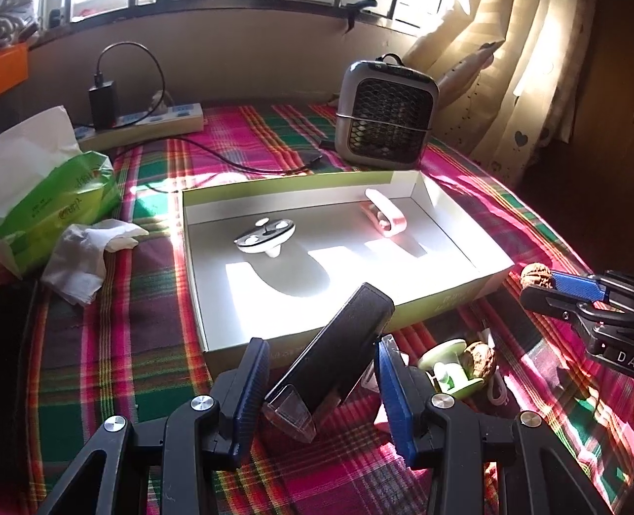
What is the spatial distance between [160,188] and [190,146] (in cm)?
11.0

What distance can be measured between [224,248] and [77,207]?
0.467 ft

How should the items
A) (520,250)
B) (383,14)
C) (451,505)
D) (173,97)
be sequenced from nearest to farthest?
(451,505), (520,250), (173,97), (383,14)

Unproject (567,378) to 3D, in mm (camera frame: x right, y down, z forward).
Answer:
(215, 102, 179)

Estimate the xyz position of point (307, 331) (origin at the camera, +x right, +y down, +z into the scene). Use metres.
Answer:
(-0.005, 0.037, 0.147)

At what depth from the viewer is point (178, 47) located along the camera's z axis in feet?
1.39

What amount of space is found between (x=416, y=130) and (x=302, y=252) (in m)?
0.22

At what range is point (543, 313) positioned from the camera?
15.9 centimetres

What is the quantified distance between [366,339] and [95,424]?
158 mm

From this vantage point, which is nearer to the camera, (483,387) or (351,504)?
(351,504)

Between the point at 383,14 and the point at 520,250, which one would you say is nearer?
the point at 520,250

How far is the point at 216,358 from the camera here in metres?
0.14

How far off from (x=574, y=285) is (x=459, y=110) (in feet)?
2.38

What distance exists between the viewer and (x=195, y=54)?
447 mm

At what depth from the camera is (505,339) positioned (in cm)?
20.6

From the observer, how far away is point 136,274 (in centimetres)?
19.9

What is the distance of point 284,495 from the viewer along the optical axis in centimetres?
11.6

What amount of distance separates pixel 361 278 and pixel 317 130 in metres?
0.31

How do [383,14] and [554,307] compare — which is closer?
[554,307]

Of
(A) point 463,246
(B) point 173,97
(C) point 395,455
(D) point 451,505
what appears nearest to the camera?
(D) point 451,505

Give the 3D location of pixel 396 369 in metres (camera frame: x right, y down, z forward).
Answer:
(0.026, 0.036, 0.092)

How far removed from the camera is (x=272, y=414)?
93 mm

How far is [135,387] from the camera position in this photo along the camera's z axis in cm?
14.2
